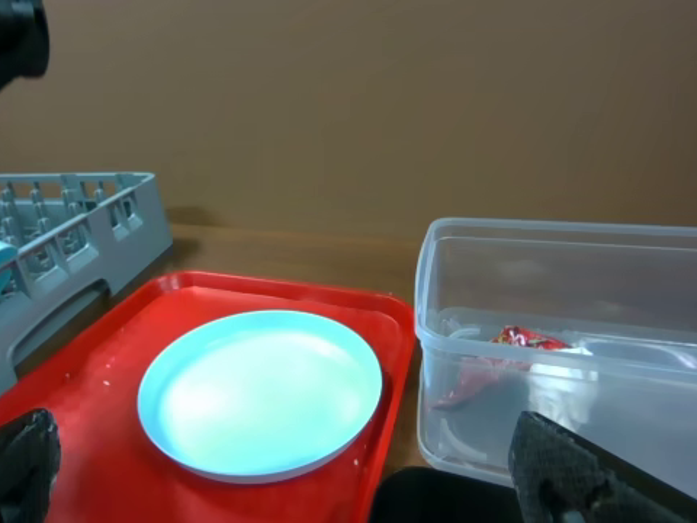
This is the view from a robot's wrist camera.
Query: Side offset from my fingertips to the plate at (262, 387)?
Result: Left 20 mm.
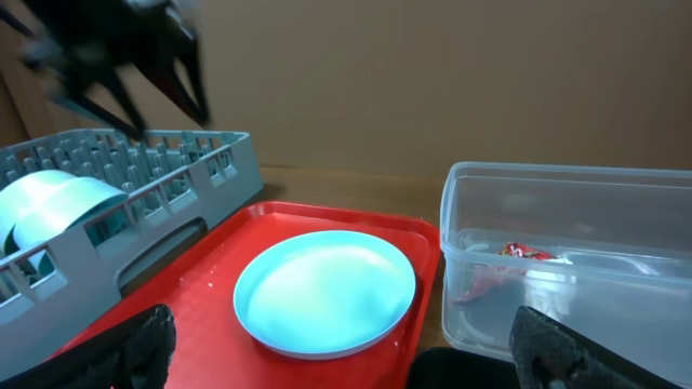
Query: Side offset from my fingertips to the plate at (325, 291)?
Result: Left 19 mm.
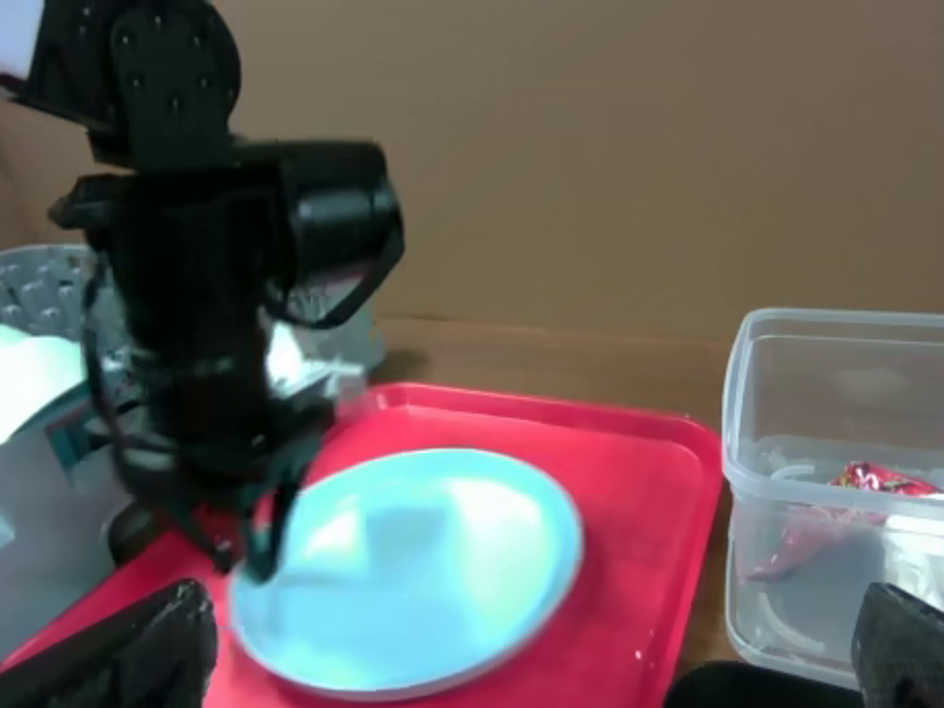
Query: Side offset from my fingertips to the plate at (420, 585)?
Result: Left 62 mm.
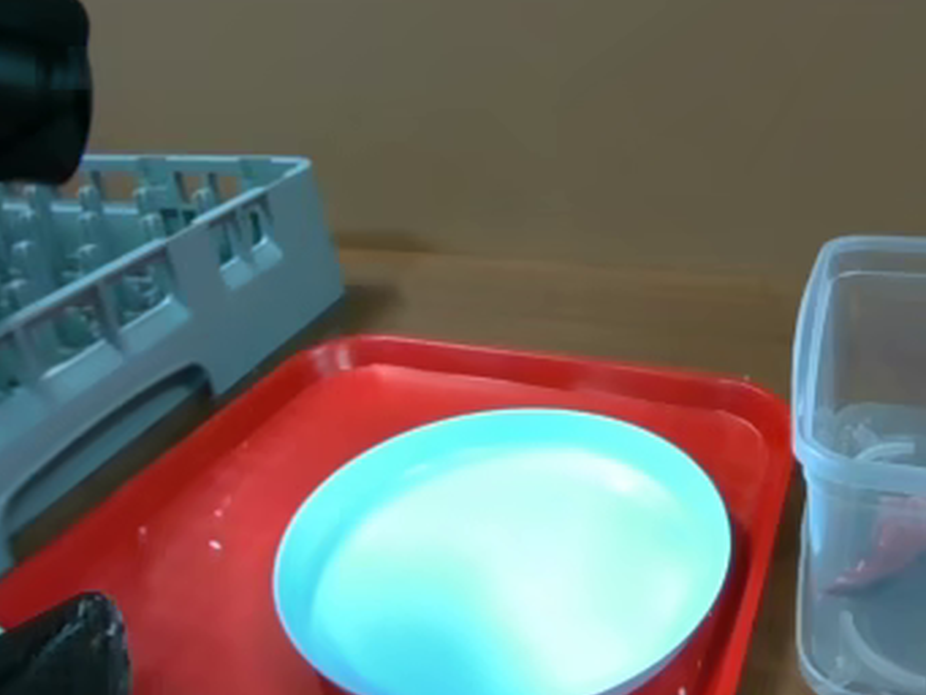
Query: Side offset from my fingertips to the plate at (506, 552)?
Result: Left 20 mm.
